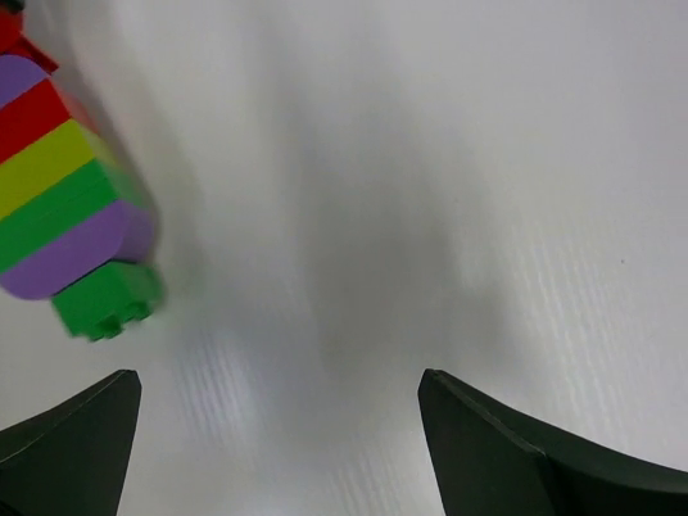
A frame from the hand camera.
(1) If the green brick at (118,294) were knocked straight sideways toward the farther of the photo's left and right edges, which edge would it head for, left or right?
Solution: right
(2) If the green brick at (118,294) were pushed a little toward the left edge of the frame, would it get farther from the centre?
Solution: yes
